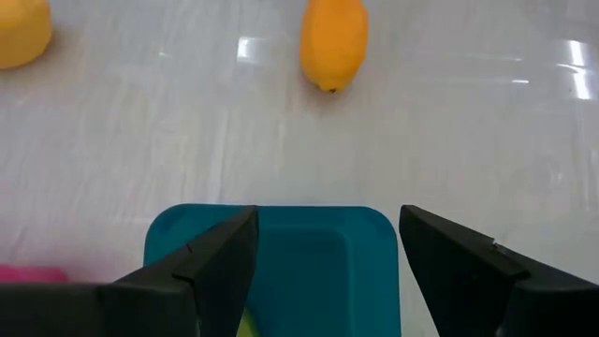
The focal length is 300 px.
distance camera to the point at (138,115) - 22.4 cm
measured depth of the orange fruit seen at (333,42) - 20.1 cm
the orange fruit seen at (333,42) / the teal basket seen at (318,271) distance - 15.7 cm
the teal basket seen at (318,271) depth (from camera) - 21.3 cm
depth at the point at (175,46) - 23.8 cm
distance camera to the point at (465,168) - 24.1 cm
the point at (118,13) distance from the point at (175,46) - 5.3 cm
